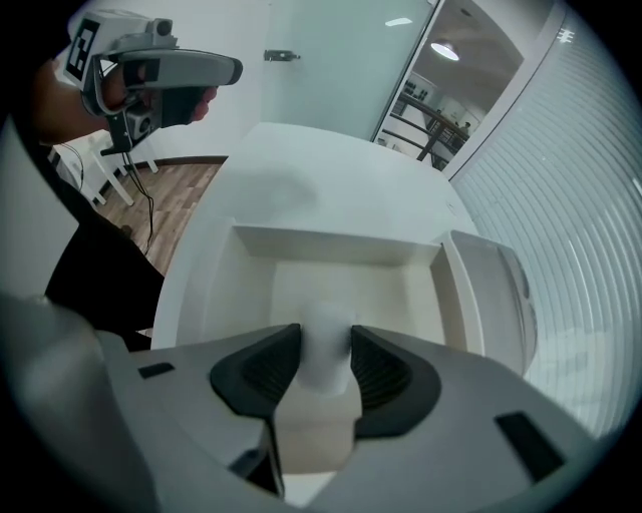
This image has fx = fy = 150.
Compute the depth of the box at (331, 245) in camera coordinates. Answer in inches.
5.5 in.
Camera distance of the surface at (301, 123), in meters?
Roughly 0.916 m from the viewpoint.
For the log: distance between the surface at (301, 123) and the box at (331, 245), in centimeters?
About 123.7 cm.
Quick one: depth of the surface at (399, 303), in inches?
Roughly 6.1 in.
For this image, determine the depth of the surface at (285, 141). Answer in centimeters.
Roughly 27.8 cm from the viewpoint.
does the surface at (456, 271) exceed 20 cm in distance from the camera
No.
